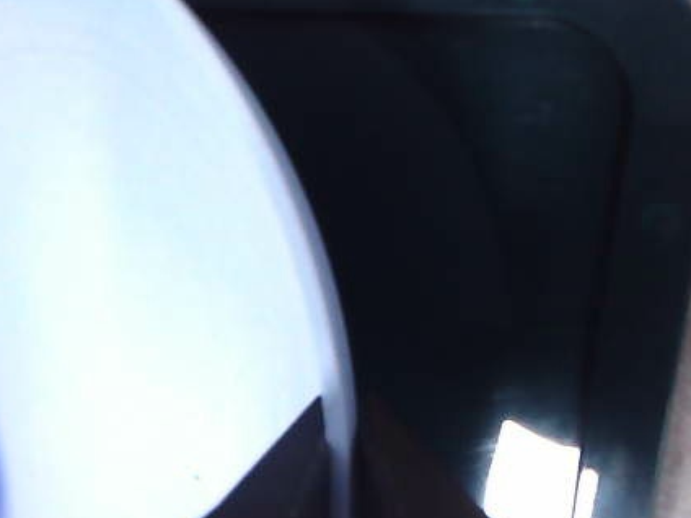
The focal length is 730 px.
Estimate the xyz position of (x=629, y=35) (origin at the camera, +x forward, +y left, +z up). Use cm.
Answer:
(10.9, -4.2, 3.3)

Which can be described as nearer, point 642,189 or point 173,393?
point 642,189

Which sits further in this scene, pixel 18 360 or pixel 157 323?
pixel 18 360

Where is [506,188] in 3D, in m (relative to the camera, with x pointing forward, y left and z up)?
(0.125, -0.027, 0.012)

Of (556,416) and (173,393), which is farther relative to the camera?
(173,393)

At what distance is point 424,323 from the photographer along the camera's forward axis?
0.14 metres

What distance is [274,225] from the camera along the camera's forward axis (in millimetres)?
126

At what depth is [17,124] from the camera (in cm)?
16.5

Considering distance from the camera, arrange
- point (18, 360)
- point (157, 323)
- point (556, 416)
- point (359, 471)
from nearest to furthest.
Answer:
point (359, 471) < point (556, 416) < point (157, 323) < point (18, 360)

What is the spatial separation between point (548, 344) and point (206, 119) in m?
0.07

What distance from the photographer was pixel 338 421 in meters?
0.11

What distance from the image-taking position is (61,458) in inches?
6.96

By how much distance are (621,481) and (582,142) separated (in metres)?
0.06

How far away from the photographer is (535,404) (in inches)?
5.06

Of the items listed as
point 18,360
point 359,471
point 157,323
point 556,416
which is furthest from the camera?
point 18,360

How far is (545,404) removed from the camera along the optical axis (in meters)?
0.13

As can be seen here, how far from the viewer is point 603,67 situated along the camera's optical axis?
4.51 inches

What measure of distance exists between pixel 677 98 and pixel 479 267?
0.136 ft

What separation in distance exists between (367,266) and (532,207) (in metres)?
0.03

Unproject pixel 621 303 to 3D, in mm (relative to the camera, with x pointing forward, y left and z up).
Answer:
(117, -44, -7)

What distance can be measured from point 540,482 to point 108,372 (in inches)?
3.68

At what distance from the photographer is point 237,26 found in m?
0.14

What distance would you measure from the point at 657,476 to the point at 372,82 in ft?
0.27
